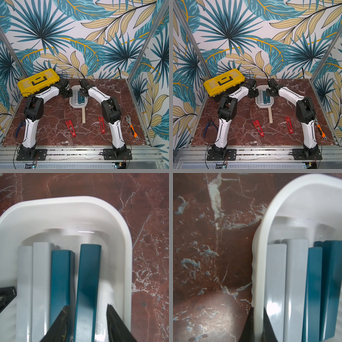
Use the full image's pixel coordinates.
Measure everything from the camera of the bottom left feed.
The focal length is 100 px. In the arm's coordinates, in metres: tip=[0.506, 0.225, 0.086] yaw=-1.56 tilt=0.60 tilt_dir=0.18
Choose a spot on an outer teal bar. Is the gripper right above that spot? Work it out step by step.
Outer teal bar: pixel (89, 275)
Where the gripper would land: (90, 302)
Error right in the picture ≈ -0.002 m
Error up in the picture ≈ 0.031 m
Picture right, in the arm's axes = (cos(yaw), sin(yaw)) = (cos(-1.56), sin(-1.56)) = (0.011, -1.000)
Picture up, in the arm's axes = (-sin(yaw), cos(yaw)) = (1.000, 0.011)
Move = error right * picture right + error up * picture up = -0.002 * (0.011, -1.000) + 0.031 * (1.000, 0.011) = (0.031, 0.002) m
Goal = tip + move = (0.506, 0.225) + (0.031, 0.002) = (0.537, 0.227) m
Length of the move = sqrt(0.031^2 + 0.002^2) = 0.031 m
Lined up (within 0.02 m)? 0.031 >= 0.02, so no
